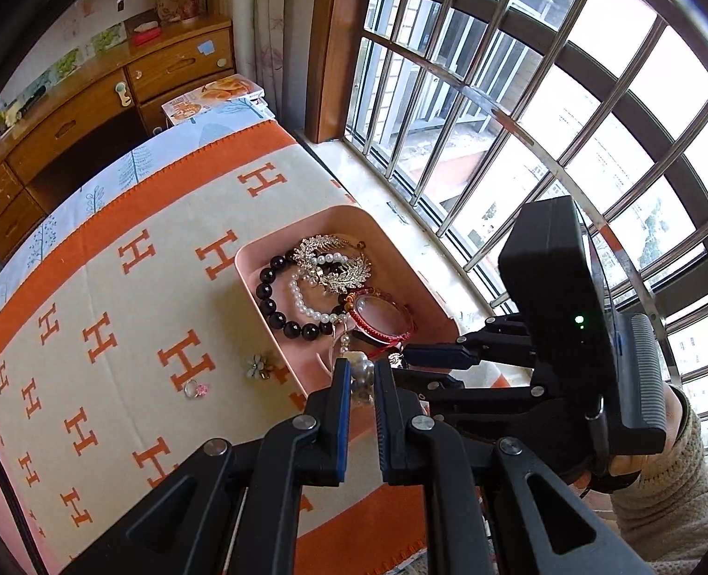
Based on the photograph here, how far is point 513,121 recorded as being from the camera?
0.38 metres

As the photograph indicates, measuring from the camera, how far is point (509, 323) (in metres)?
0.17

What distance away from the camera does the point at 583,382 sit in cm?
7.3

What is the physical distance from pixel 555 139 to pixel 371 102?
2.055 ft

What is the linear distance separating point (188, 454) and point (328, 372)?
0.15 m

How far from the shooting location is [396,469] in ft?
0.20

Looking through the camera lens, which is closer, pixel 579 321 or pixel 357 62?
pixel 579 321

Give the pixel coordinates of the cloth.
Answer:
[103, 278]

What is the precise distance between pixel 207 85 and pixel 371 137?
1.697 ft

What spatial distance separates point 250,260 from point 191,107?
0.60 m

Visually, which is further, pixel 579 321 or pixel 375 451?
pixel 375 451

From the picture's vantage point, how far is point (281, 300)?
0.838ft

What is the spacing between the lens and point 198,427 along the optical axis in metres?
0.20

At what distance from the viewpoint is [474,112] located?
45.5 centimetres

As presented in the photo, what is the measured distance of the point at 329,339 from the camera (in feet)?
0.80

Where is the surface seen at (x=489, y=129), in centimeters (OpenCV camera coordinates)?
(26.6, -31.4, 45.8)

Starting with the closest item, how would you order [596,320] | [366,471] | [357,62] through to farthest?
[596,320]
[366,471]
[357,62]

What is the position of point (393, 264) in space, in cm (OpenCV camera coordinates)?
(3.6, -2.1, 26.1)

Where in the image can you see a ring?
[196, 390]
